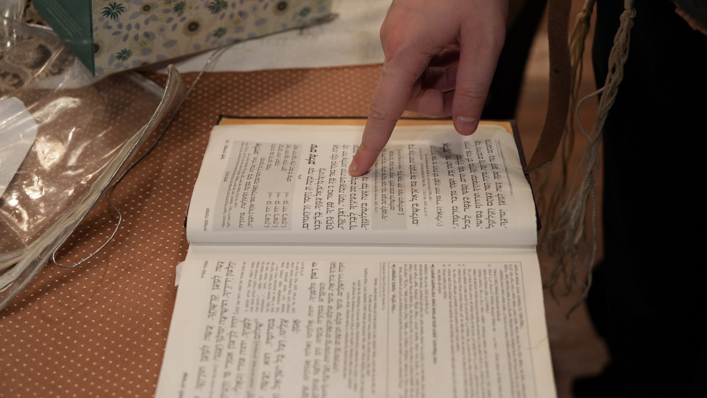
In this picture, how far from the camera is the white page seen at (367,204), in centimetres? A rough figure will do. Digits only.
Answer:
44
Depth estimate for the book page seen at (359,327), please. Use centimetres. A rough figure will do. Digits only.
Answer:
40
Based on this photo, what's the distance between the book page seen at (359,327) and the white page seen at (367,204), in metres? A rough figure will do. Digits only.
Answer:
0.08
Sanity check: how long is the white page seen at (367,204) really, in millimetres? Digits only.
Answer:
214
